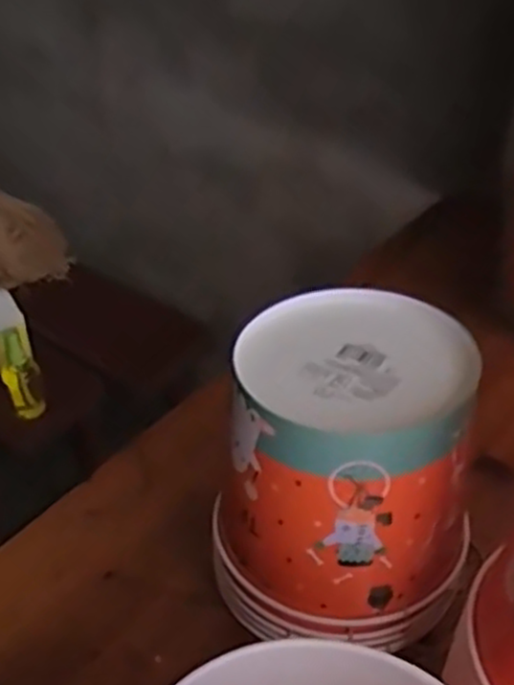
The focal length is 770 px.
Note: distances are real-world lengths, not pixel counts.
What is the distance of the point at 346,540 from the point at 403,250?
20.08 inches

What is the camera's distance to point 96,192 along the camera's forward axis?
1440mm

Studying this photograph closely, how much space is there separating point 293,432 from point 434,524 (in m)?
0.101

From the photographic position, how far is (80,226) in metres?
1.466

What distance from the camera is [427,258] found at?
83.8cm

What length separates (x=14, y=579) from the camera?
49.5 centimetres

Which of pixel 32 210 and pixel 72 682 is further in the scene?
pixel 32 210

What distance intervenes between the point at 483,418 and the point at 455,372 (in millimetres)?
250

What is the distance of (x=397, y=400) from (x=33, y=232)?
0.906 metres

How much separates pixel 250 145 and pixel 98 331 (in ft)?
1.039

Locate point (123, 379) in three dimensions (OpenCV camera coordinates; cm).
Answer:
(-17.8, 5.2, 101.6)

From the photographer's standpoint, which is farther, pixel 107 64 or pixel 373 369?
pixel 107 64

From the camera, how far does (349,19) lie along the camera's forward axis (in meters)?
0.901

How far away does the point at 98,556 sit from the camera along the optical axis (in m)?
0.521

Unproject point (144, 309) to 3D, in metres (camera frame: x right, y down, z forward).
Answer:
(-0.154, -0.040, 1.051)

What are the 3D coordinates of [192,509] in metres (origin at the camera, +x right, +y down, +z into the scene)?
(-0.048, 0.125, 0.559)

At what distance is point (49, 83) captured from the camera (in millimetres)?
1238

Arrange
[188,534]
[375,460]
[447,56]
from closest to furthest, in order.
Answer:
[375,460], [188,534], [447,56]

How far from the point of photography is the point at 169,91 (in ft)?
4.517

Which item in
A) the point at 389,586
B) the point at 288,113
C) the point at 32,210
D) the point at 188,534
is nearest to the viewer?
the point at 389,586

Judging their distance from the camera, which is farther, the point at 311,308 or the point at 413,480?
the point at 311,308

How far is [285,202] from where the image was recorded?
111.6cm

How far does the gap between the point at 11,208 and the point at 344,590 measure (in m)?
0.920
